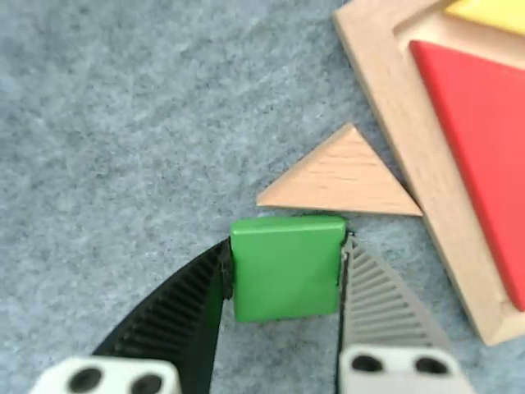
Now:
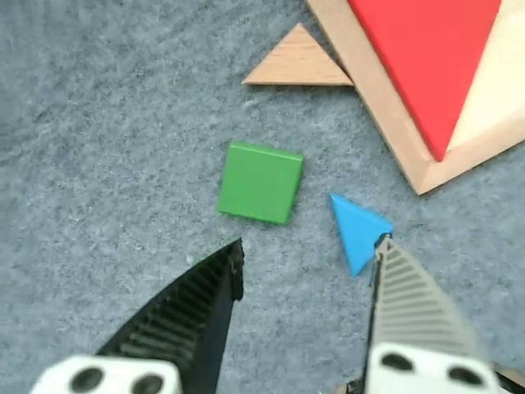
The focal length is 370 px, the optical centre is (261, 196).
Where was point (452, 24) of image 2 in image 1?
out of view
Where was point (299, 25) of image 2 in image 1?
[352, 128]
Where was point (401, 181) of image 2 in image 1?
[460, 321]
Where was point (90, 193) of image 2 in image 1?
[30, 318]
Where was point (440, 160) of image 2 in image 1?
[521, 310]
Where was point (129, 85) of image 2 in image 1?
[87, 187]
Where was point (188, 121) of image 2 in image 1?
[174, 238]
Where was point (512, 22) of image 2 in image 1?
out of view
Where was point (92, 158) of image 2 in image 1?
[30, 276]
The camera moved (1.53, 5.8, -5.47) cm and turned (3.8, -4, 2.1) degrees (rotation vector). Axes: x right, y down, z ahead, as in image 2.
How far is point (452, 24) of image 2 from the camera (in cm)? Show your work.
Match in image 1: out of view, so can't triangulate
Depth ≈ 14.7 cm
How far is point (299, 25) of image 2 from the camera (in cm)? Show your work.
Match in image 1: (352, 128)
Lens distortion: small
Without the rotation = (352, 128) rotated by (-3.8, 4, -2.1) degrees = (377, 148)
Parallax in y = 148 - 25 = 123 px
Pixels from centre = 148 - 196 = -48 px
Depth = (focal length * move down - pixels from centre * move ahead) / parallax = (370 * 5.8 - (-48) * (-5.47)) / 123 = (2146 - 262.56) / 123 = 1883.44 / 123 = 15.3 cm
